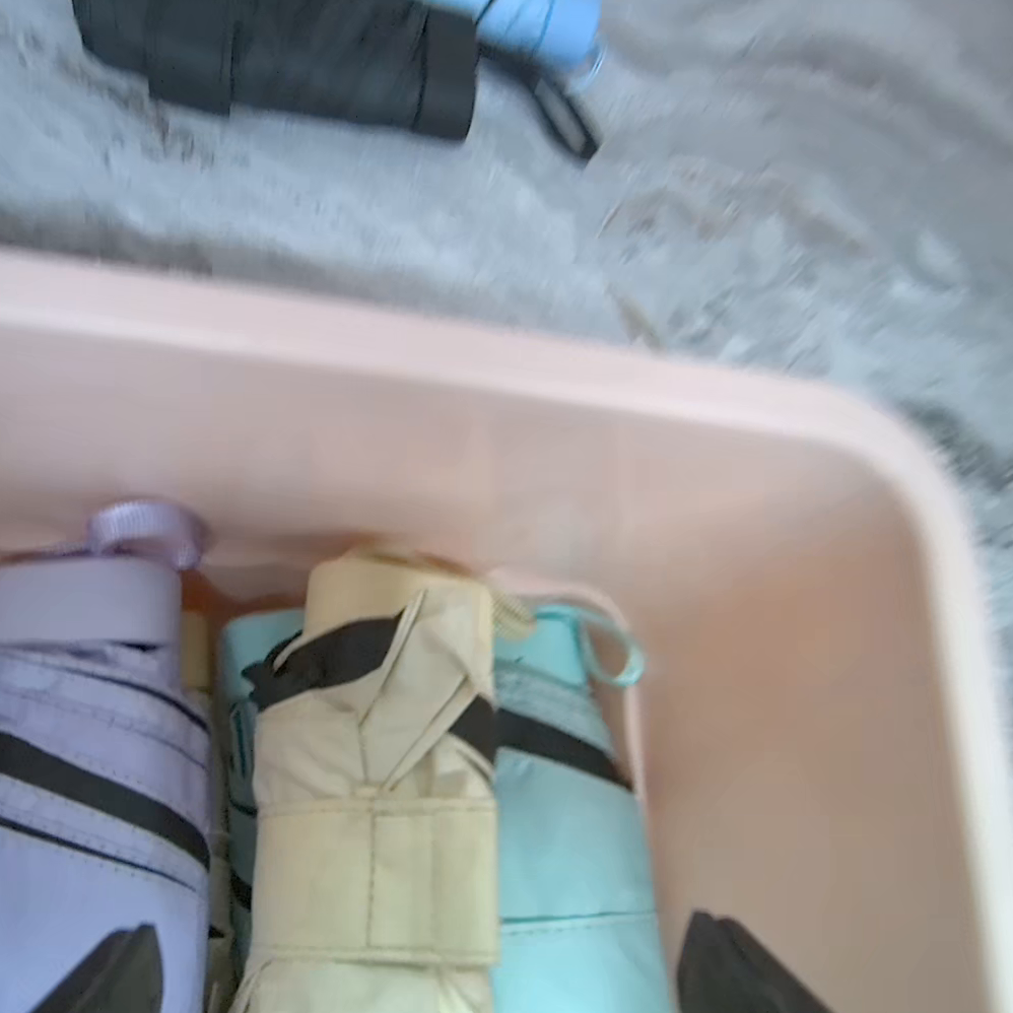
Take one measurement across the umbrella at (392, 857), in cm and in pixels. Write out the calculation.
Real size ≈ 5.3 cm
Opposite edges: (257, 857), (494, 857)
Size in the image = 494 - 257 = 237 px
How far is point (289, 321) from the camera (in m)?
0.112
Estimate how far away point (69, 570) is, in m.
0.177
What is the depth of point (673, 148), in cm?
32.3
